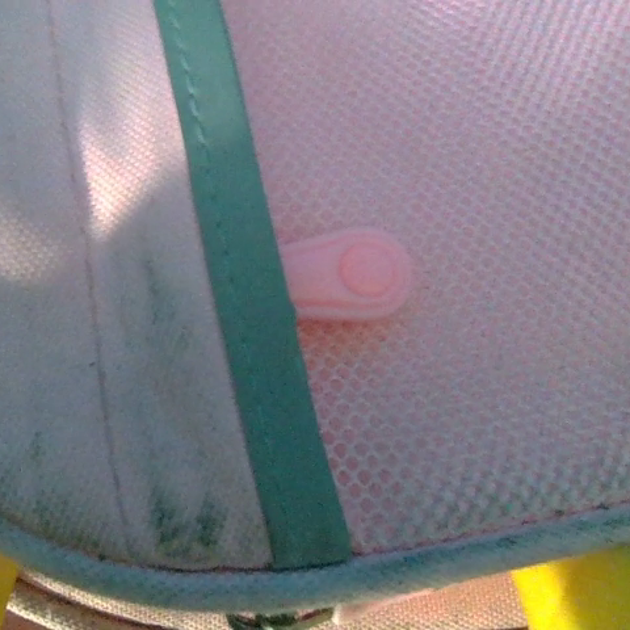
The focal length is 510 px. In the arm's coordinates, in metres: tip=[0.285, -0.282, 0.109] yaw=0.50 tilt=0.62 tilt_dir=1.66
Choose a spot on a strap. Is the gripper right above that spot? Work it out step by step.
Strap: at (297, 491)
Spot straight below the gripper: (261, 501)
Gap right in the image ≈ 0.001 m
Gap up in the image ≈ 0.006 m
Image right, in the arm's axes = (cos(yaw), sin(yaw)) = (cos(0.50), sin(0.50)) = (0.878, 0.479)
Image up, in the arm's axes = (-sin(yaw), cos(yaw)) = (-0.479, 0.878)
Move = gap right × image right + gap up × image up = 0.001 × (0.878, 0.479) + 0.006 × (-0.479, 0.878) = (-0.002, 0.006) m
Target = tip + move = (0.285, -0.282) + (-0.002, 0.006) = (0.283, -0.276) m
Distance to move = √((-0.002)² + 0.006²) = 0.006 m
Lined up (within 0.02 m)? 0.006 < 0.02, so yes
